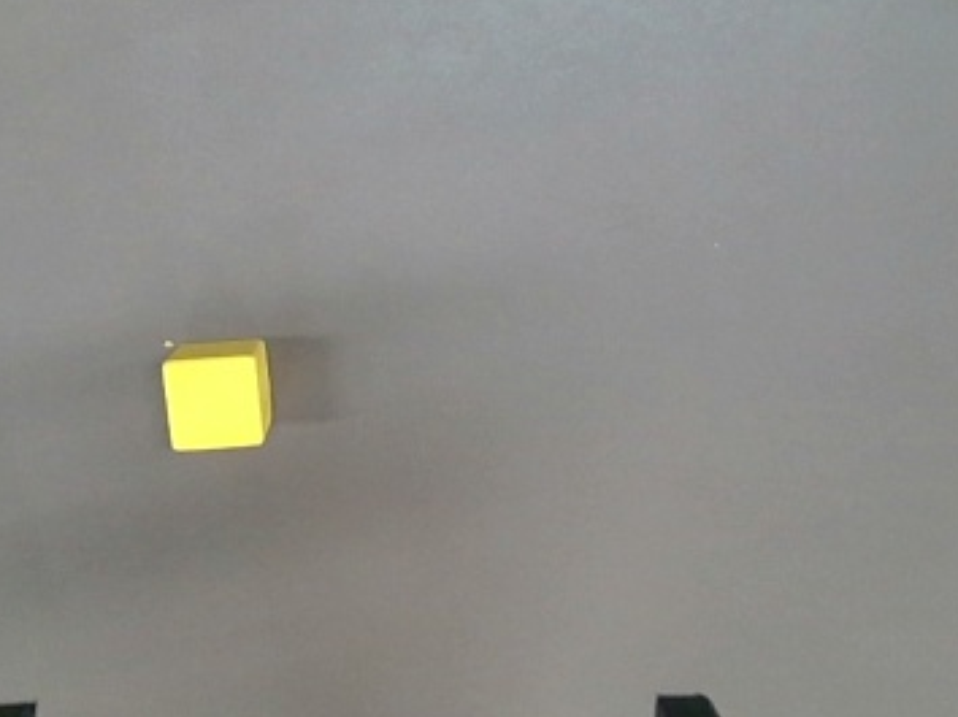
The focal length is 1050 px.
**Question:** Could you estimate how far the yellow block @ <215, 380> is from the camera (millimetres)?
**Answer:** Maybe 544 millimetres.

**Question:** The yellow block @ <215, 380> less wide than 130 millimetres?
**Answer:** yes

